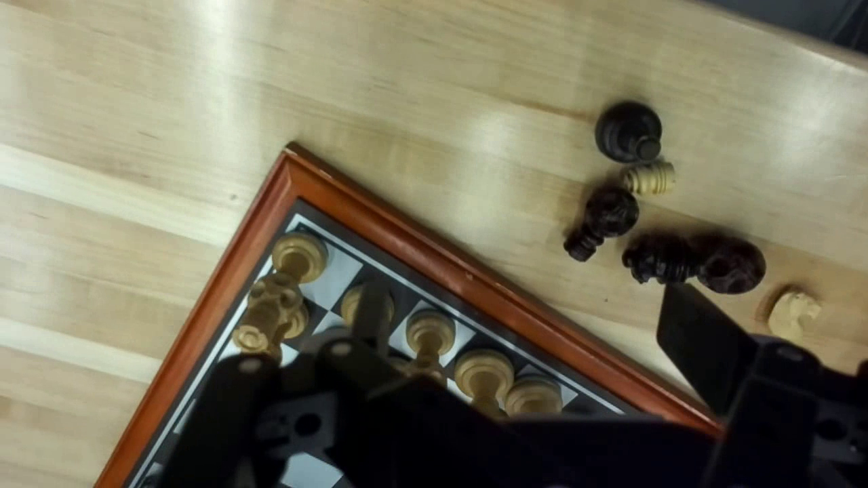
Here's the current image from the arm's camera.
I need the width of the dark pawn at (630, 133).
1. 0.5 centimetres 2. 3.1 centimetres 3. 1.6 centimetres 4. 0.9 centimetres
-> 2
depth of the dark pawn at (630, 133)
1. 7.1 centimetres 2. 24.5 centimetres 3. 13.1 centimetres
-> 2
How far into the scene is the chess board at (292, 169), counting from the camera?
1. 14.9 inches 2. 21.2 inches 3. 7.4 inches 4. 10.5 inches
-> 4
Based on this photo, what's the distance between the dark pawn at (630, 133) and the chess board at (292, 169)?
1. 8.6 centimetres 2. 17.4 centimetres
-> 2
